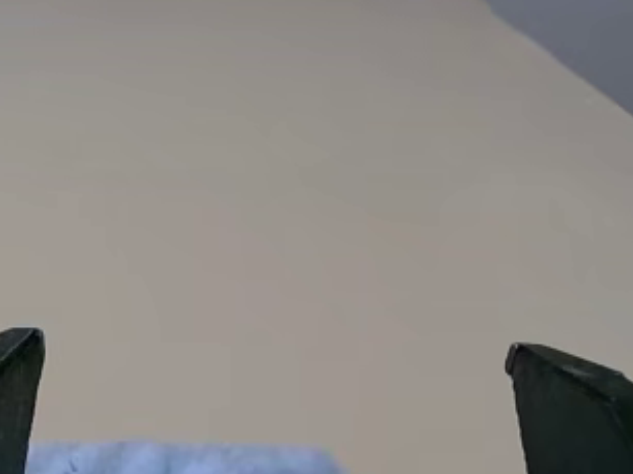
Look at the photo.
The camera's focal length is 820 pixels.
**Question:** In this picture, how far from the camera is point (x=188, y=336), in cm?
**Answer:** Its depth is about 28.5 cm.

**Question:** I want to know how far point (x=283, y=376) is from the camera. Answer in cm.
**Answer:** Its depth is about 26.7 cm.

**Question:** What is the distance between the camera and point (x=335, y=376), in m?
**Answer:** Point (x=335, y=376) sits about 0.268 m away.

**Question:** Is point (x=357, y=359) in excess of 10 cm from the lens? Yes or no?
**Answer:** yes

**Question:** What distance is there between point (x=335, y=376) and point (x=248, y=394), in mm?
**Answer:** About 30 mm.

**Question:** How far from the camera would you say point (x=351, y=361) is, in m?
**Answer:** Roughly 0.275 m.

